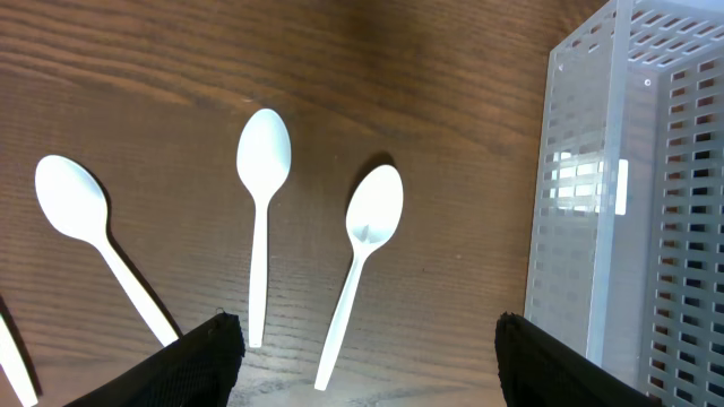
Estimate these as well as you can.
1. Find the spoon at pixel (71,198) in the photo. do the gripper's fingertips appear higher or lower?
Lower.
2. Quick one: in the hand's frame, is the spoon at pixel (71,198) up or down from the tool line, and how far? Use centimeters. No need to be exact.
Down: 3 centimeters.
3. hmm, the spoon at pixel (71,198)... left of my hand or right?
Left.
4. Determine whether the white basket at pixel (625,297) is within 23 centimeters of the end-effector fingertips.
No.
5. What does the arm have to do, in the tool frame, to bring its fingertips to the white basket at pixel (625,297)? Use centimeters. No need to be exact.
Right: 22 centimeters; down: 13 centimeters; forward: 17 centimeters.
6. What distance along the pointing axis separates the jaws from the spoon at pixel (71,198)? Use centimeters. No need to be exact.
15 centimeters.
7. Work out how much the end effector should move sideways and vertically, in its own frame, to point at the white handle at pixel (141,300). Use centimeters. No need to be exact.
Left: 15 centimeters; down: 10 centimeters.
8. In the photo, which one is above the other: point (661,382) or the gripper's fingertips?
The gripper's fingertips.
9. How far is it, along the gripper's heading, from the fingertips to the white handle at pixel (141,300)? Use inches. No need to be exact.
5 inches.
